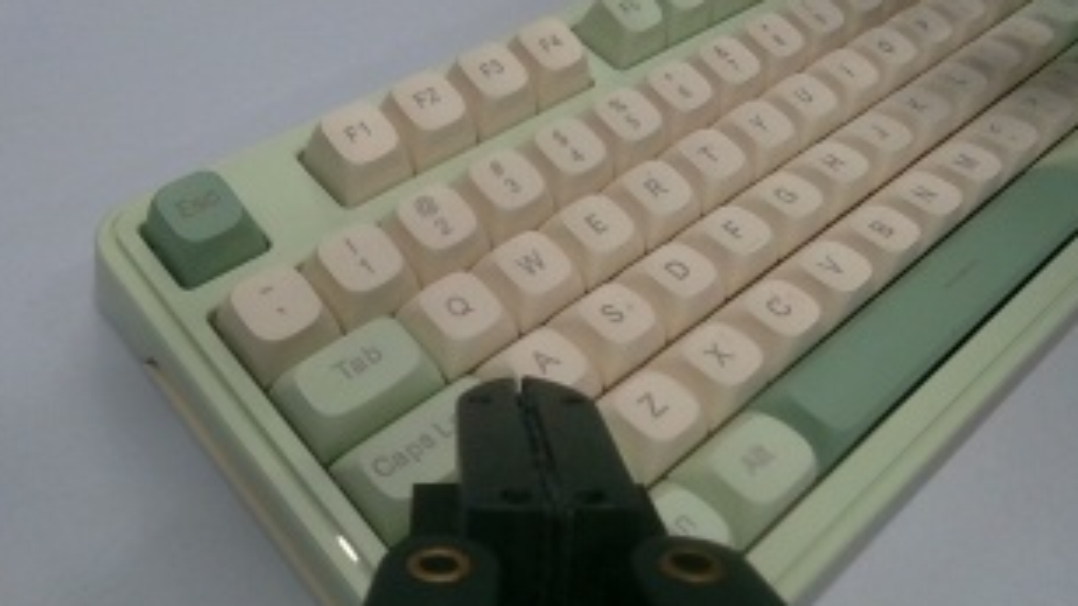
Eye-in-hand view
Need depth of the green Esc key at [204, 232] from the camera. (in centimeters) about 14.3 cm
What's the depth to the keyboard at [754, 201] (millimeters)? about 168 mm
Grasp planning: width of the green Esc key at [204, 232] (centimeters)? about 2.0 cm
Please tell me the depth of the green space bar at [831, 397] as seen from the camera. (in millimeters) about 141 mm
